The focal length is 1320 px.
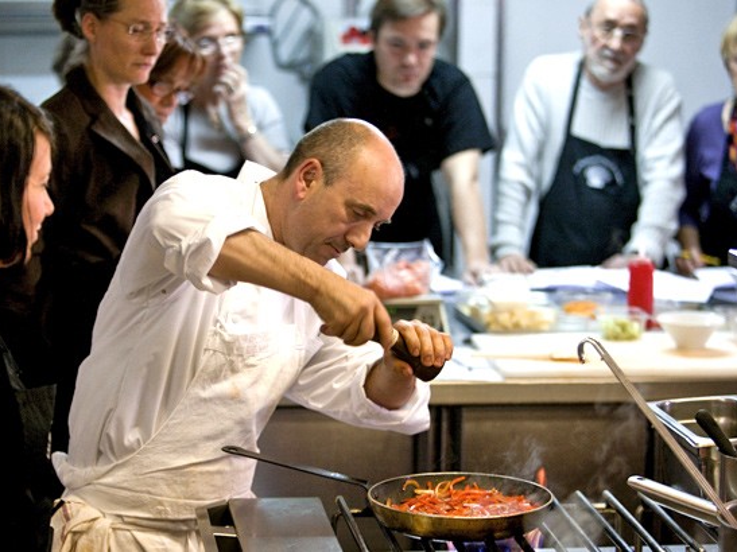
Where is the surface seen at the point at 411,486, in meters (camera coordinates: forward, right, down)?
(2.34, 0.08, 0.37)

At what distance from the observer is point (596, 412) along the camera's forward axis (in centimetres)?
367

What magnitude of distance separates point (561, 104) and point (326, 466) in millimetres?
2586

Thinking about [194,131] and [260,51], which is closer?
[194,131]

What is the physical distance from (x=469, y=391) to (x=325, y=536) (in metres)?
1.46

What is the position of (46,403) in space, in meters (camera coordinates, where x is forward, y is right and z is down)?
(2.45, -0.60, 0.24)

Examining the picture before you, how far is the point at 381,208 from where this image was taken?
2.49 m

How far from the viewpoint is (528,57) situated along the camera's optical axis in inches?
267

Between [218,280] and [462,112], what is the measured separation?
3437 millimetres

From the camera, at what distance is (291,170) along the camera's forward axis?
101 inches

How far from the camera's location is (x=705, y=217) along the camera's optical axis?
18.0ft

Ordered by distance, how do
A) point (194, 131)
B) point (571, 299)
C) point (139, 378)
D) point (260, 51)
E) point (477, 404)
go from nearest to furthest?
point (139, 378) → point (477, 404) → point (571, 299) → point (194, 131) → point (260, 51)

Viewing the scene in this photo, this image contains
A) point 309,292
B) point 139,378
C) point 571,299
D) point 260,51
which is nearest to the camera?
point 309,292

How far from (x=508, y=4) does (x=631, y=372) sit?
11.4 feet

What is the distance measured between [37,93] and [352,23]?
163 centimetres

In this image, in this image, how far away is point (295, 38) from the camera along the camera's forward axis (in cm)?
664

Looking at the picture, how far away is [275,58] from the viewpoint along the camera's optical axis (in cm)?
666

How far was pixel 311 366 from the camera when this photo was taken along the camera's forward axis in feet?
9.11

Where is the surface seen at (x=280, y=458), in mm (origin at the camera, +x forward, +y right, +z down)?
(3675, -245, 510)

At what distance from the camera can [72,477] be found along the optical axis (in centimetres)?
265

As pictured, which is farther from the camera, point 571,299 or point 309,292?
point 571,299

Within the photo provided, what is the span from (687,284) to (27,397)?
277 cm

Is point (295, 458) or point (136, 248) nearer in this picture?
point (136, 248)
